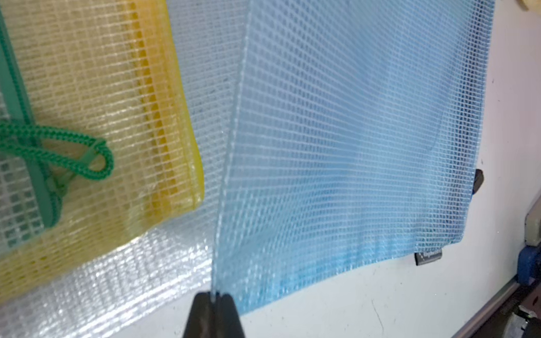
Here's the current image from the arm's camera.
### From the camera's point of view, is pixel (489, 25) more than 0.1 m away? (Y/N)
Y

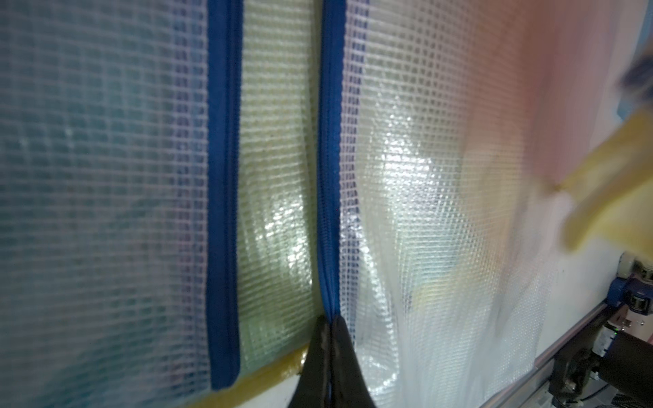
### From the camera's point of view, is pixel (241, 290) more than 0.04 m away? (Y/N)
Y

